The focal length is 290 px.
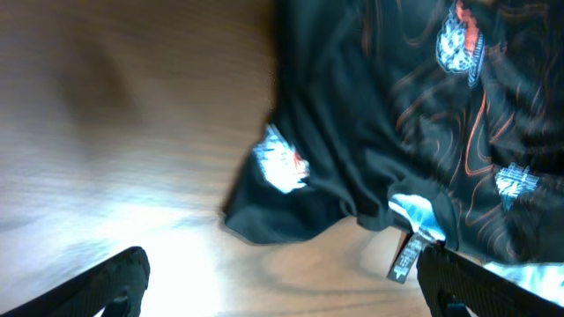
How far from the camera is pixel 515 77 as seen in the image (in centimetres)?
29.2

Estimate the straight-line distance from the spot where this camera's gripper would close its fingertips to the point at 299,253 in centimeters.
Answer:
13.4

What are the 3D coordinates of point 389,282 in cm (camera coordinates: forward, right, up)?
(28.2, 10.5, -12.2)

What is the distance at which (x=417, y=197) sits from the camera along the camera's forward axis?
0.262 metres

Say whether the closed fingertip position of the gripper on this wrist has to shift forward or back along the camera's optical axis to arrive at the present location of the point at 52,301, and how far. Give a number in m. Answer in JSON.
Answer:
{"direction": "back", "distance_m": 0.036}

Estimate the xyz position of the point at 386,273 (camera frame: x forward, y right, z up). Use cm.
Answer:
(27.7, 10.0, -11.1)

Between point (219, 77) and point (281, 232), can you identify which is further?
point (281, 232)

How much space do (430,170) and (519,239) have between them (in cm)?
18.0

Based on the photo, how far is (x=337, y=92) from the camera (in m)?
0.205

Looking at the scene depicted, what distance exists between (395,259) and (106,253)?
245 millimetres

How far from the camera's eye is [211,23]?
163mm

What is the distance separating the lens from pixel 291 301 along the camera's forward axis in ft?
0.747

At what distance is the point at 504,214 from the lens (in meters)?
0.320

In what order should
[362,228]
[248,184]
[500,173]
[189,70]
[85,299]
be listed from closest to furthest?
1. [85,299]
2. [189,70]
3. [248,184]
4. [362,228]
5. [500,173]

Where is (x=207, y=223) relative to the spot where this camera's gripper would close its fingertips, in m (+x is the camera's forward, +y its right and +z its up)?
(0.088, -0.048, -0.007)

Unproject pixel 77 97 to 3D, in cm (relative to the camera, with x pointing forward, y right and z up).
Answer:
(14.1, -10.2, 3.1)

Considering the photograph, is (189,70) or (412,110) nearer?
(189,70)

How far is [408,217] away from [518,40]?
0.216 m

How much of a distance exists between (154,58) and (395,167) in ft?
0.611

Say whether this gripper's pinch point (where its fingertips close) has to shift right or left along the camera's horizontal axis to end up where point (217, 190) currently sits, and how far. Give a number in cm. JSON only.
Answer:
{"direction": "left", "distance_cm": 4.1}

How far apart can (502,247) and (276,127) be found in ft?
1.026

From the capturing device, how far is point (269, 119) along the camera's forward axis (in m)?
0.190

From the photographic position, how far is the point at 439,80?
0.248 meters

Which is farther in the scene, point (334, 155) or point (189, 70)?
point (334, 155)

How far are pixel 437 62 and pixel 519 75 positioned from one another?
0.122 metres

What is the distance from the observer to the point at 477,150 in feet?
0.931

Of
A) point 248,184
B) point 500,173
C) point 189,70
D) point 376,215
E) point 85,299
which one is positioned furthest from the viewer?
point 500,173
